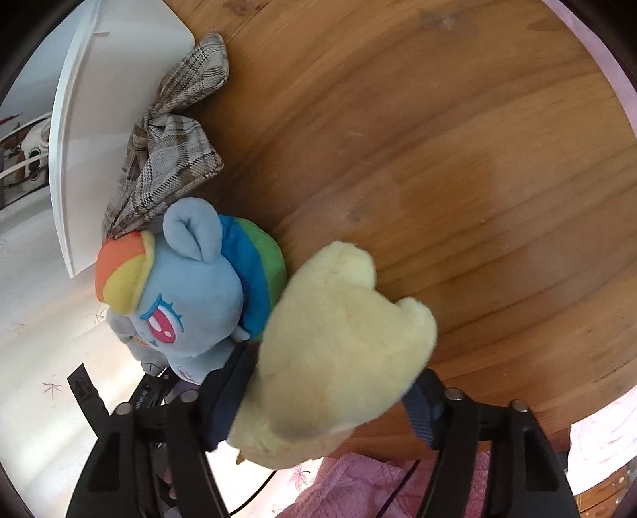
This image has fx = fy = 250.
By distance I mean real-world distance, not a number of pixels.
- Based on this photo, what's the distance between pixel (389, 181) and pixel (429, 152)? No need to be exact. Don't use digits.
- One inch.
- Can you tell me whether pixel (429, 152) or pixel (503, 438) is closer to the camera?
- Pixel (503, 438).
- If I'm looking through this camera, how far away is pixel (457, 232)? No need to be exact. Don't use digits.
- Four inches.
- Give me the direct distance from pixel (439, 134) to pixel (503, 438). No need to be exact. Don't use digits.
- Five inches.
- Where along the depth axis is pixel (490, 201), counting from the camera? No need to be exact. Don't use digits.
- Three inches.
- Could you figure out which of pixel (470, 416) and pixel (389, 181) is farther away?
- Pixel (389, 181).
